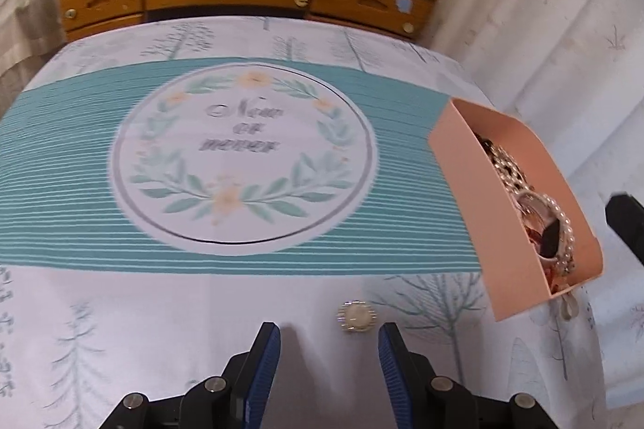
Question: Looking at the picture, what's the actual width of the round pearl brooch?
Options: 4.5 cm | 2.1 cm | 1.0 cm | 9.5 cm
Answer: 2.1 cm

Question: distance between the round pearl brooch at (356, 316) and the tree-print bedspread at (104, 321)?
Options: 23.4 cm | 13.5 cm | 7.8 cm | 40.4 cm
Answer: 13.5 cm

